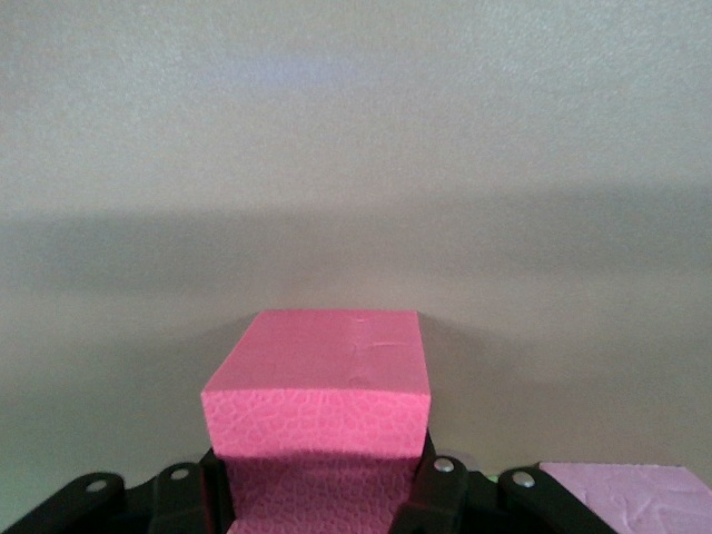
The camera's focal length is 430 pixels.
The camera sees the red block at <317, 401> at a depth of 107 mm.
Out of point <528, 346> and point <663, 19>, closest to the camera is point <663, 19>.
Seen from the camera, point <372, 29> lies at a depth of 140 mm.
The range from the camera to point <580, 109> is 143 mm.
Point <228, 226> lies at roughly 163 mm from the camera.
